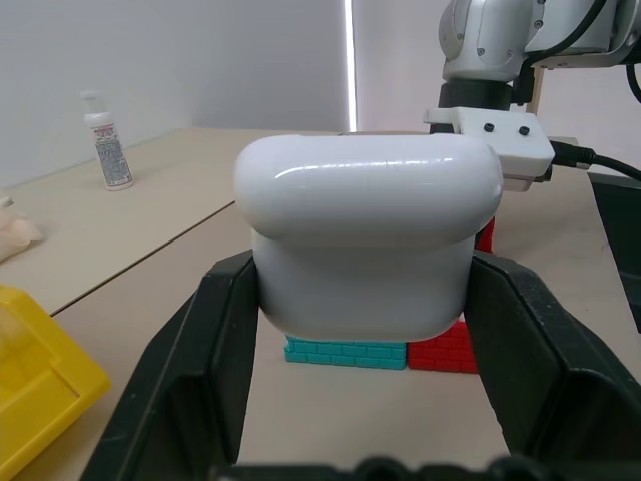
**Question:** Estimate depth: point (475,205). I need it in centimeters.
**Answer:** 7.3

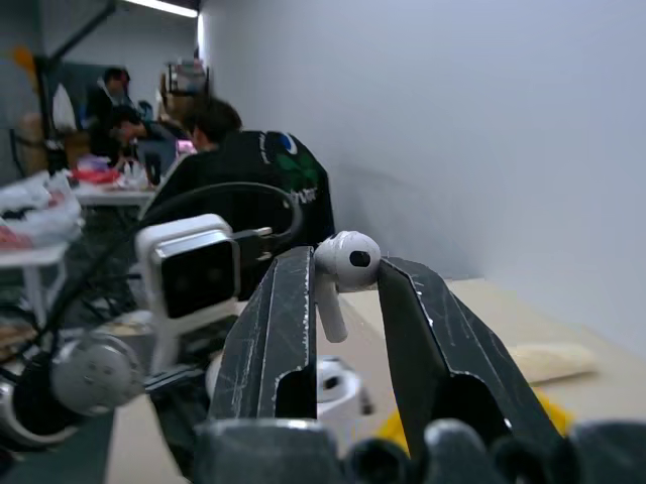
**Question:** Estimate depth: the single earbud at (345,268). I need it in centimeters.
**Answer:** 9.7

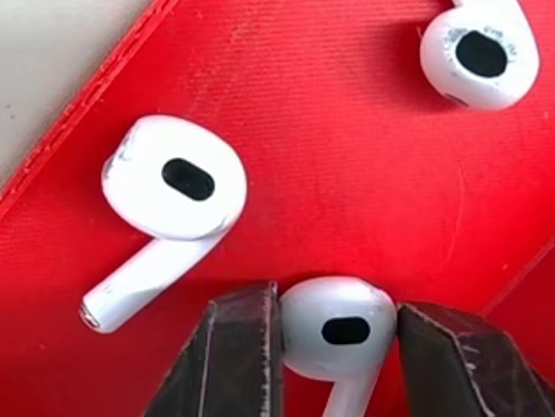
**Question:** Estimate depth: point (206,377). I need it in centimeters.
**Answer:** 7.3

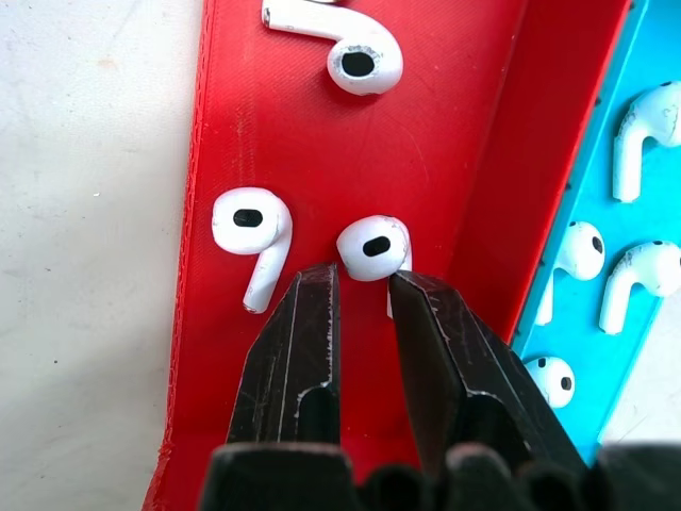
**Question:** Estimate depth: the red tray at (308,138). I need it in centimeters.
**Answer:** 9.7

